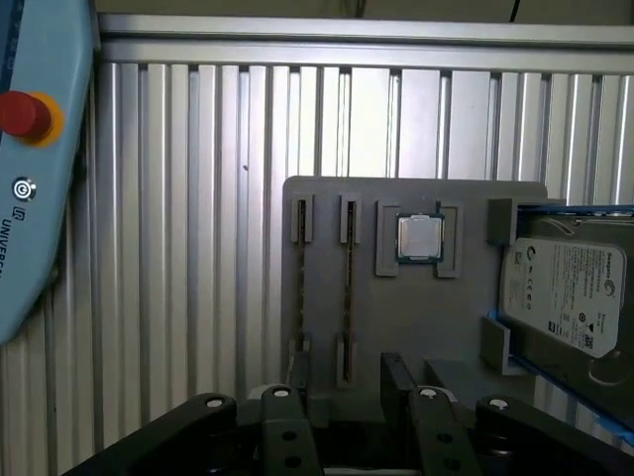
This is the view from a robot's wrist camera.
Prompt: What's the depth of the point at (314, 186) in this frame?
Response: 12 inches

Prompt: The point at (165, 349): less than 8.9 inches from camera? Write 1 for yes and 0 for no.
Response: 0

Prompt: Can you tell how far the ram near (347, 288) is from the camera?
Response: 12 inches

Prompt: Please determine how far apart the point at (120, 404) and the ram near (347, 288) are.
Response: 8 inches

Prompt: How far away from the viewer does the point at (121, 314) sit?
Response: 13 inches

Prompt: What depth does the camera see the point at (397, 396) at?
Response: 5 inches

